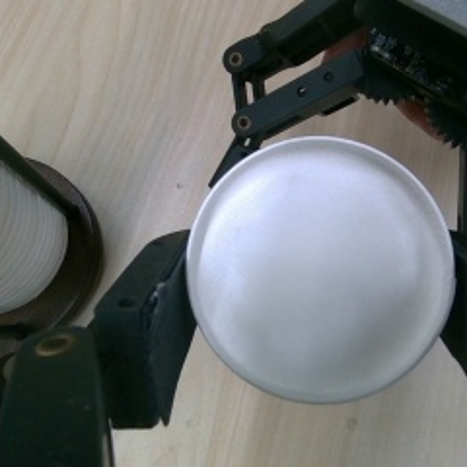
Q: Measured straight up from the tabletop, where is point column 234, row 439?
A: 0.0 cm
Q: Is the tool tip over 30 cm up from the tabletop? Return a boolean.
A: false
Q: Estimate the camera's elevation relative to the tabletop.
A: 23.4 cm
